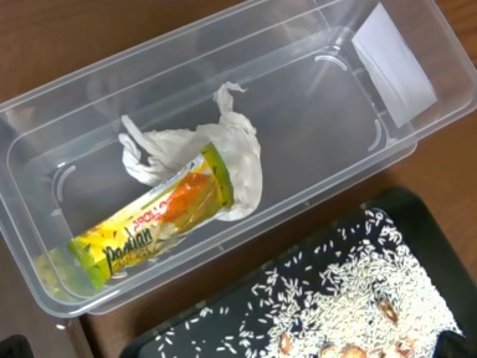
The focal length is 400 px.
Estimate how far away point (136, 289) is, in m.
0.324
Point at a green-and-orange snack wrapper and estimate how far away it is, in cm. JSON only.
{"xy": [183, 203], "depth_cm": 30.1}
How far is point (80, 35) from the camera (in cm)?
36.3
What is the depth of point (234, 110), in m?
0.357
